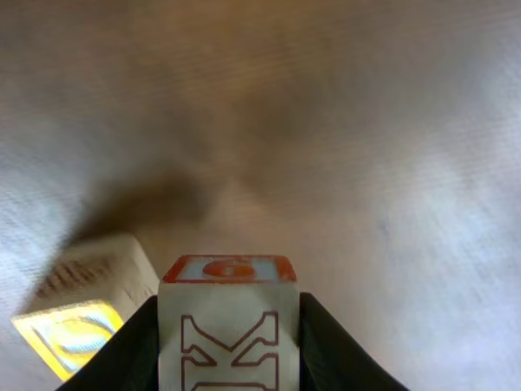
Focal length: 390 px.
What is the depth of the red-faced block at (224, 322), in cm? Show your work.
Real size ≈ 2.9 cm
Edges: (159, 322), (297, 322)
Size in pixels = 297 − 159 = 138 px
Depth = focal length × real size ÷ size in pixels = 390 × 2.9 ÷ 138 = 8.2 cm
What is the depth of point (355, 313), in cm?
14.8
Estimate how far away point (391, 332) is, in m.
0.15
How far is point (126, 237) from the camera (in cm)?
12.8
